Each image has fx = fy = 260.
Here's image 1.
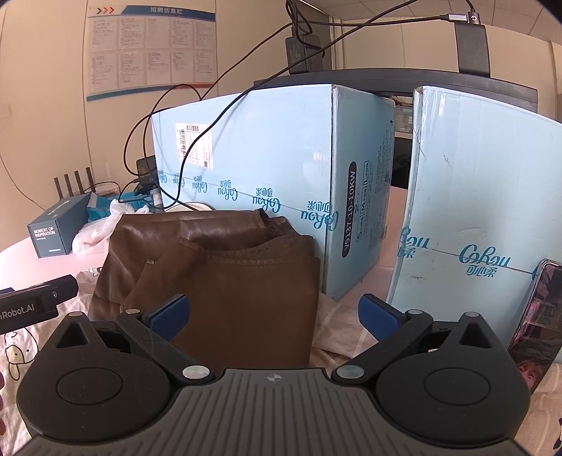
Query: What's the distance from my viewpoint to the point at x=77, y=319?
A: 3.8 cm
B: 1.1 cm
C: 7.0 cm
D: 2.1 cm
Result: C: 7.0 cm
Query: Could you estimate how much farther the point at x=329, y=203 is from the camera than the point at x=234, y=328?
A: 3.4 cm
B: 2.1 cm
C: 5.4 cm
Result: A: 3.4 cm
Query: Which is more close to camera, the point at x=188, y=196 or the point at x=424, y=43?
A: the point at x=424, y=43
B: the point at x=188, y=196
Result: B: the point at x=188, y=196
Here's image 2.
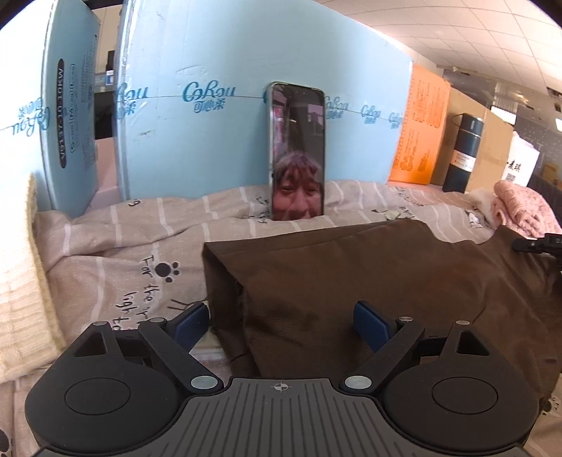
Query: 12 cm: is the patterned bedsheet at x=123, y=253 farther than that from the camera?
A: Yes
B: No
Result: A: Yes
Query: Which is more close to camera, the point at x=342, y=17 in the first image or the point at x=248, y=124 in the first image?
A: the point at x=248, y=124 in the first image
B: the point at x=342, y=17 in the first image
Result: A: the point at x=248, y=124 in the first image
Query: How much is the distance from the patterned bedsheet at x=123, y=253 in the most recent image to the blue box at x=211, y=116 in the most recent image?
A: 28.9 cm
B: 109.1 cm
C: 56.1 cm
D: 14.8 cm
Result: D: 14.8 cm
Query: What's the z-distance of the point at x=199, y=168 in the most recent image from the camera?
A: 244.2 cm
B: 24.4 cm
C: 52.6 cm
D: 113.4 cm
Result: B: 24.4 cm
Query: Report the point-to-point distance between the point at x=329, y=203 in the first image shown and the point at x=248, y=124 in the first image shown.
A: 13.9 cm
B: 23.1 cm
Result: A: 13.9 cm
